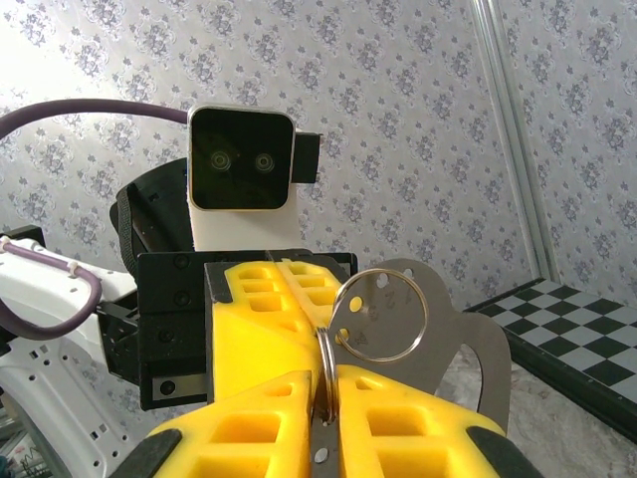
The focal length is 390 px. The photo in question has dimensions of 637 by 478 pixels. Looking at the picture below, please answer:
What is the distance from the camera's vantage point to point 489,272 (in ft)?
2.717

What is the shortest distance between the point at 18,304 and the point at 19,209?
0.434 metres

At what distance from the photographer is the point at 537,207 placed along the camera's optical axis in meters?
0.795

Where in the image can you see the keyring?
[324,357]

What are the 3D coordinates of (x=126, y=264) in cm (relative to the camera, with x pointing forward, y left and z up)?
(26.3, 13.1, -1.7)

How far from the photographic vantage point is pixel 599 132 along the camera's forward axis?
61.4cm

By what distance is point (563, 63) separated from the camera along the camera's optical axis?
2.074ft

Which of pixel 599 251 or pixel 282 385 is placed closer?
pixel 282 385

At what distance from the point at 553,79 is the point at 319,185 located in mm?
444

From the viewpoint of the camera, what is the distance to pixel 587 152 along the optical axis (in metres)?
0.649

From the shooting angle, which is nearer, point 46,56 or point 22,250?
point 22,250

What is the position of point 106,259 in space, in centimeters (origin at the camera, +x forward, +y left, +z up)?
(69.1, 38.0, -3.6)

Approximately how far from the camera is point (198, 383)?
0.549ft

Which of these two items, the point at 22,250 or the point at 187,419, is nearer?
the point at 187,419

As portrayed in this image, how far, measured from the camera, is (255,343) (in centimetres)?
10.4

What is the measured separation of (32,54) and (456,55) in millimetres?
749

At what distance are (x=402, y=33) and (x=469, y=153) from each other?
10.47 inches

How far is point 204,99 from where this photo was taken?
2.246 ft
